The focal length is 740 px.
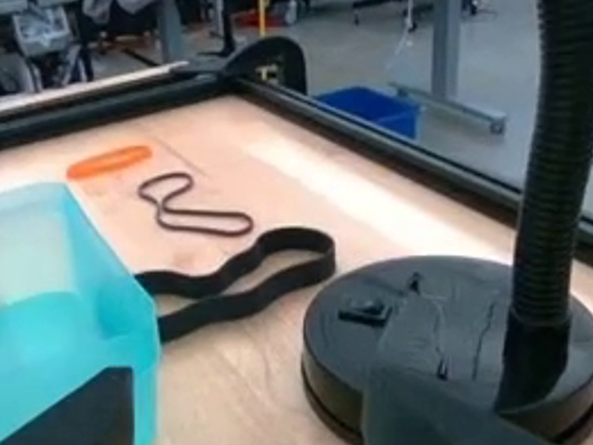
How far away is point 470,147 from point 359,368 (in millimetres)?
2712

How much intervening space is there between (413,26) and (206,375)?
4.25 m

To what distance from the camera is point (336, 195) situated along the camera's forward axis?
53.8cm

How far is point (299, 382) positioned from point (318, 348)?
0.109ft

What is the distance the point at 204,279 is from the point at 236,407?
10.2cm

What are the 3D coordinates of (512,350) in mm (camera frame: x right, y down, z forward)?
(84, 51, 308)

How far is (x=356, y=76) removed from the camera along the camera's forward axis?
363.8 centimetres

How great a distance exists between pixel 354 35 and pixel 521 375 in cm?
428.4

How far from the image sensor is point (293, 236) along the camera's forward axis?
460 mm

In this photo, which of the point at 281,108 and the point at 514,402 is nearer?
the point at 514,402

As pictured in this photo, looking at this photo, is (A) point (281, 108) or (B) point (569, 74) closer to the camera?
(B) point (569, 74)

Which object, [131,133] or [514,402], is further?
[131,133]

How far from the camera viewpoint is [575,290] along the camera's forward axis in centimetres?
40.6

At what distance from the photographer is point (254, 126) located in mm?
690

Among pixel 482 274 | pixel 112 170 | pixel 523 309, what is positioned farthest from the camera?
pixel 112 170

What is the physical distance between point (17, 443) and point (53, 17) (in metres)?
2.30

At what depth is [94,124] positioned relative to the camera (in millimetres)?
720

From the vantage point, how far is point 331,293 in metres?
0.36

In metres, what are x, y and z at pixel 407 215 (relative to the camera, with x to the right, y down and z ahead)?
(0.069, -0.004, 0.500)

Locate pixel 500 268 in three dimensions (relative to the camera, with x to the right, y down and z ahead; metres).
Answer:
(0.095, 0.023, 0.372)

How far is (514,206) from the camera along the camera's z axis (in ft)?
1.58

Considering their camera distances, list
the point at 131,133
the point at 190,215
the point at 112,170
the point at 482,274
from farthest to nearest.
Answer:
the point at 131,133
the point at 112,170
the point at 190,215
the point at 482,274

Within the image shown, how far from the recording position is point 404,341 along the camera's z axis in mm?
319
